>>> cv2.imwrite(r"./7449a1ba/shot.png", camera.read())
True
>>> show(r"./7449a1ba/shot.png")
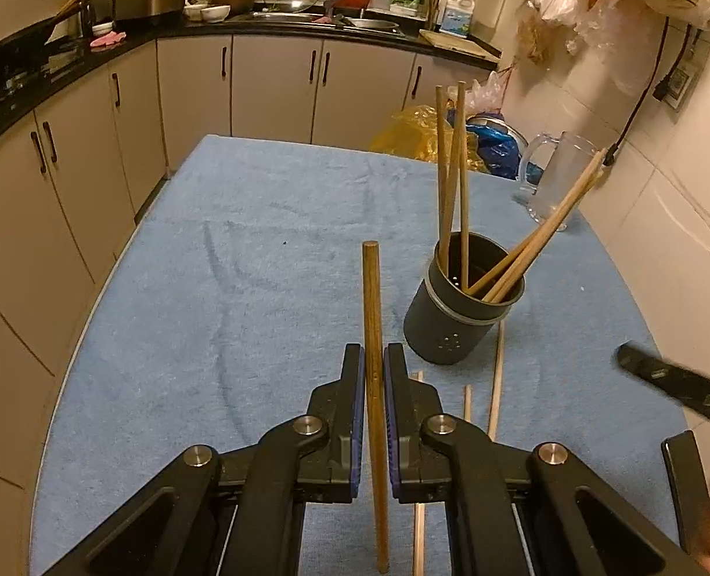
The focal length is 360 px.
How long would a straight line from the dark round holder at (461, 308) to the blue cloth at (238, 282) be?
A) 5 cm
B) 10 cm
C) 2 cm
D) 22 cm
D
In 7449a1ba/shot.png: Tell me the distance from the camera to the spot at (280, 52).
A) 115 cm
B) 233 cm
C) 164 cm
A
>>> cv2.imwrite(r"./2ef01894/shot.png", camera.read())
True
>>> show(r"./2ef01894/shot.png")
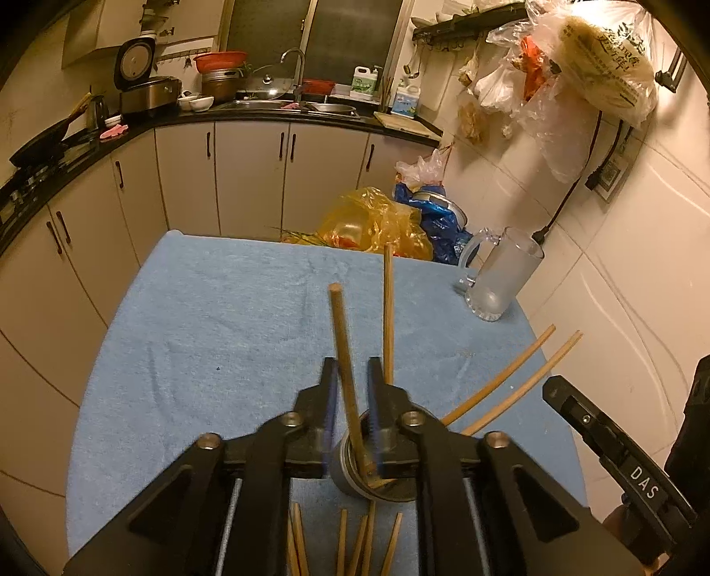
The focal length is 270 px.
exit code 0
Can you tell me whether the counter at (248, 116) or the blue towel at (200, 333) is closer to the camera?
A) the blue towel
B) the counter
A
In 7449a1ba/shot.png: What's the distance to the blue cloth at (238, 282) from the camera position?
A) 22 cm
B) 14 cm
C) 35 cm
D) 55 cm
C
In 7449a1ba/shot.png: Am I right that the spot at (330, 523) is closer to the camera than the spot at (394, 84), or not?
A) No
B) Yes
B
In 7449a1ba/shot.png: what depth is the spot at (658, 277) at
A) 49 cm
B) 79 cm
A
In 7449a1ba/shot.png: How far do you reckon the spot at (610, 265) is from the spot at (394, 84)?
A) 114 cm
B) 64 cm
A
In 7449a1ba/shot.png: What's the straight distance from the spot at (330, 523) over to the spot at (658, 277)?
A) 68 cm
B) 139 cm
A
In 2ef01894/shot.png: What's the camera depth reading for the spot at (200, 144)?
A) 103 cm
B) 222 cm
A
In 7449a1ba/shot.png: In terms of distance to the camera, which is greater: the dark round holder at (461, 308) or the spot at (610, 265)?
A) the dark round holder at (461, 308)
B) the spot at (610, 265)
B
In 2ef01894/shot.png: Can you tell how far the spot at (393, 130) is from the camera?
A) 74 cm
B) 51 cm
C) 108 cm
C
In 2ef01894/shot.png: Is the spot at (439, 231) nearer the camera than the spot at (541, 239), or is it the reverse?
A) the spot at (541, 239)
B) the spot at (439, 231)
A
